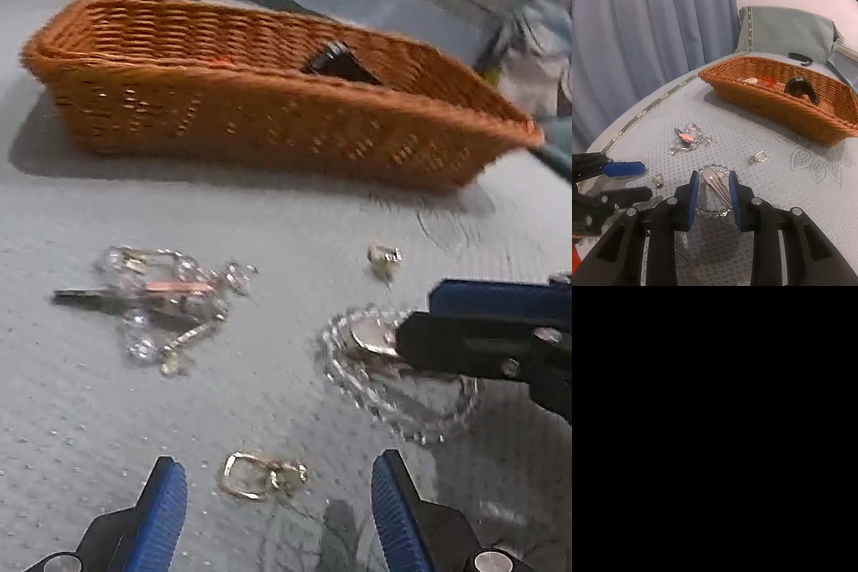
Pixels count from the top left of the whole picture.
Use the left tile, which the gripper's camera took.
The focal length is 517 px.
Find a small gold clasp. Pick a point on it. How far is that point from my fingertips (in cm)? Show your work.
Where the fingertips would meet: at (281, 474), depth ~ 13.1 cm
Small gold clasp: at (263, 475), depth ~ 14.4 cm
Ahead = object depth - fingertip depth = 14.4 - 13.1 = 1.3 cm
Right of the fingertips ~ -0.5 cm
Down from the fingertips ~ 0.4 cm
Straight-line distance = sqrt(ahead**2 + right**2 + down**2) = sqrt(1.3**2 + (-0.5)**2 + 0.4**2) = 1.4 cm
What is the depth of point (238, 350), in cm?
17.6
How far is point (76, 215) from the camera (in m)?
0.213
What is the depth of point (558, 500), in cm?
15.7
